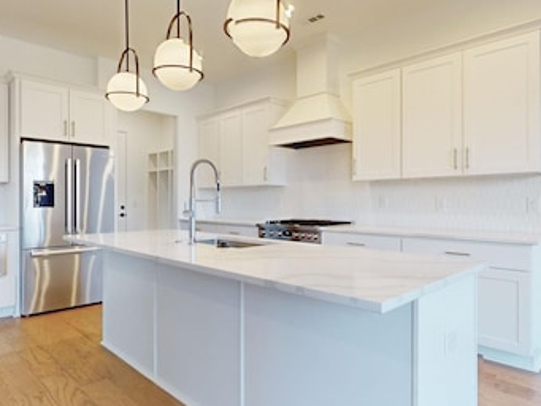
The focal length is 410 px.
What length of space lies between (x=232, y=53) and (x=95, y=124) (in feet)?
5.91

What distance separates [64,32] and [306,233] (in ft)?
10.8

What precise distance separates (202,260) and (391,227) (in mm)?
2558

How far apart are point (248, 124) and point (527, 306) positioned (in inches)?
141

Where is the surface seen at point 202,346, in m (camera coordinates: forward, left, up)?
(2.24, 0.37, -0.78)

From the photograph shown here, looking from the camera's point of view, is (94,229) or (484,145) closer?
(484,145)

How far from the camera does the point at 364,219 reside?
4398 millimetres

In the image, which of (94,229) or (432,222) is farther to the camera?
(94,229)

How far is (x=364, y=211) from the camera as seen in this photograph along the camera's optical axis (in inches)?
173

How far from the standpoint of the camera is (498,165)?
316cm

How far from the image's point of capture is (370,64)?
4349mm

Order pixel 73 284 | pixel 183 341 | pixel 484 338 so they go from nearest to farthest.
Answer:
pixel 183 341 → pixel 484 338 → pixel 73 284

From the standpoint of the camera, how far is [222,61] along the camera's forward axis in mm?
5259

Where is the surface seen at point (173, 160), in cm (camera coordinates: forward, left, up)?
(614, 144, 63)

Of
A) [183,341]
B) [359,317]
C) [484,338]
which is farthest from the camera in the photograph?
[484,338]

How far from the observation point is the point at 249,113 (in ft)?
17.1

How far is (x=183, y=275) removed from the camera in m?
2.36

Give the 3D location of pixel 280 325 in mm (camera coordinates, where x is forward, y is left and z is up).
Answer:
(1806, -40, -536)

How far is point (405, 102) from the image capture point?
3.67m

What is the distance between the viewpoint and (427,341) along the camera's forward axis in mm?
1425

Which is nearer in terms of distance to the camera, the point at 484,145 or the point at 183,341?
the point at 183,341

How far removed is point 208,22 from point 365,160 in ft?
6.86

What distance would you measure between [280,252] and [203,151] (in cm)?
404
